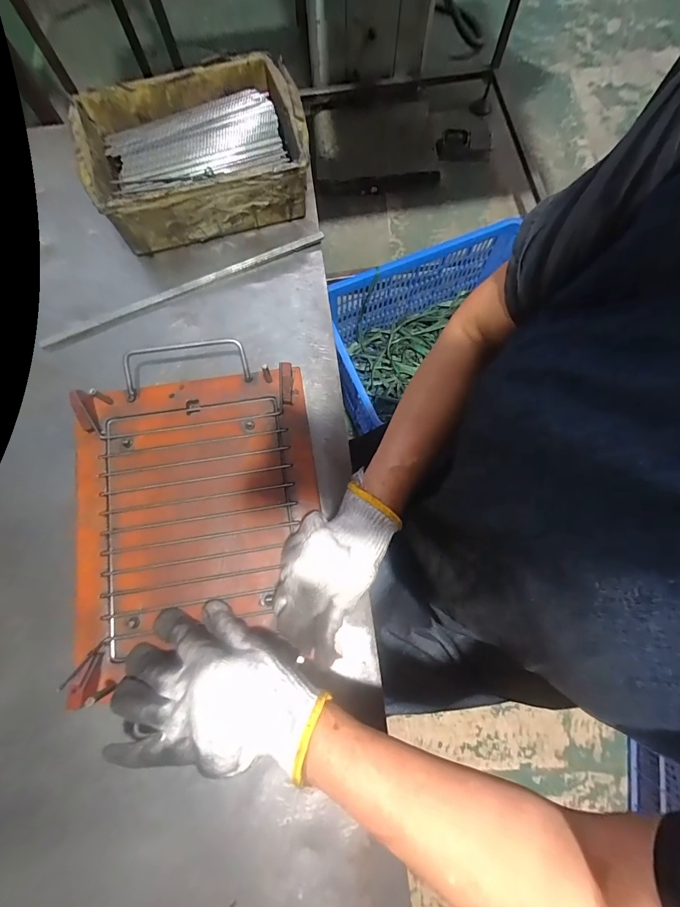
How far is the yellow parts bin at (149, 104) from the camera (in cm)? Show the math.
Opposite edges: (81, 182), (307, 130)
Actual span ≈ 28.5 cm
Span in pixels = √((307 − 81)² + (182 − 130)²) = 232 px
Focal length ≈ 370 px
Depth = focal length × actual span / span in pixels = 370 × 28.5 / 232 = 45.5 cm
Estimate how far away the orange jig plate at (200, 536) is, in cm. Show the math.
Opposite edges: (78, 391), (78, 708)
Actual span ≈ 32.2 cm
Span in pixels = 708 − 391 = 317 px
Depth = focal length × actual span / span in pixels = 370 × 32.2 / 317 = 37.6 cm
